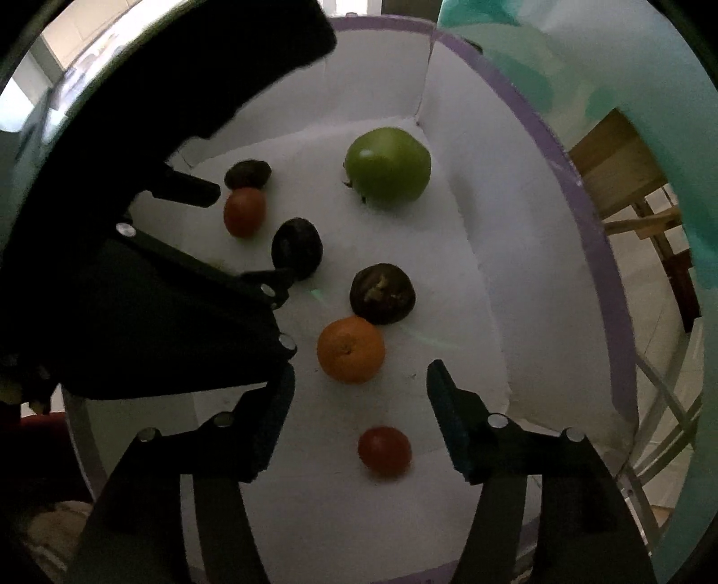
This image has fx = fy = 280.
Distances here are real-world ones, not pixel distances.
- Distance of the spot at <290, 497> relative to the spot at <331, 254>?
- 18.7 cm.
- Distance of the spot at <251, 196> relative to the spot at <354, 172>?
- 7.9 cm.
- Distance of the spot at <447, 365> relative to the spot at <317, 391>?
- 9.4 cm.
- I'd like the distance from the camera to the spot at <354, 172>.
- 18.1 cm.
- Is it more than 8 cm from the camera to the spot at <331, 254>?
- Yep.
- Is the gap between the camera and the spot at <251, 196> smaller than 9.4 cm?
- Nope.
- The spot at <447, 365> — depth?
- 18.9 cm.
